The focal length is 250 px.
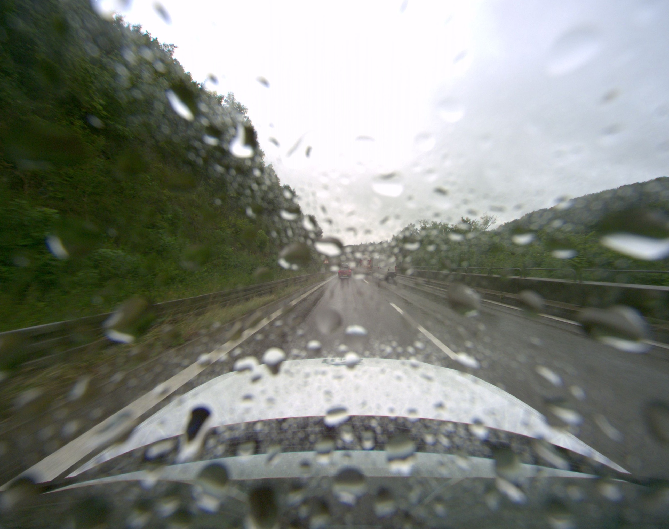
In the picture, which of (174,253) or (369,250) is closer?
(174,253)

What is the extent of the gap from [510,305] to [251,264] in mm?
15790

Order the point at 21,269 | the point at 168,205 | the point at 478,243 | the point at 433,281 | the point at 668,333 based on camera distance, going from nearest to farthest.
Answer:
the point at 668,333
the point at 21,269
the point at 168,205
the point at 433,281
the point at 478,243

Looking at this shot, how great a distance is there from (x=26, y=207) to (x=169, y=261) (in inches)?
175

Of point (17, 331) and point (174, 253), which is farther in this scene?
point (174, 253)

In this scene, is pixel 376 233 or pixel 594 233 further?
pixel 376 233

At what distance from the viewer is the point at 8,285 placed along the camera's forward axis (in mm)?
5496

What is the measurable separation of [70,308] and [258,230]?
25.9m

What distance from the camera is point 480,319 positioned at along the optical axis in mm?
6733

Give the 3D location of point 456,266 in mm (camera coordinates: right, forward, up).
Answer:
(10331, 22015, -273)

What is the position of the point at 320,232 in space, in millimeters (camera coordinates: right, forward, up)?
(-3558, 49110, 5894)

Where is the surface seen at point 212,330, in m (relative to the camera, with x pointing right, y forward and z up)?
(-2.83, 5.57, -1.49)

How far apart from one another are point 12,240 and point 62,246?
2.65 ft

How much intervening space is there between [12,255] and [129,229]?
4626 millimetres

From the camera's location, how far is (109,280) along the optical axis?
26.4 feet

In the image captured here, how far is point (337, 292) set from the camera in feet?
161

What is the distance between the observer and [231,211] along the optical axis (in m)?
21.9

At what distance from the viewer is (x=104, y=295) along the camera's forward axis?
6.14 metres

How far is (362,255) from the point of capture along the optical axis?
5715 centimetres

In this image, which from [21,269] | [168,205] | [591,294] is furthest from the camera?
[168,205]

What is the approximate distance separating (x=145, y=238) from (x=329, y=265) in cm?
3956

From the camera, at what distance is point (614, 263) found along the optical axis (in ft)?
40.0

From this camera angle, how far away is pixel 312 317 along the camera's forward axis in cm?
734
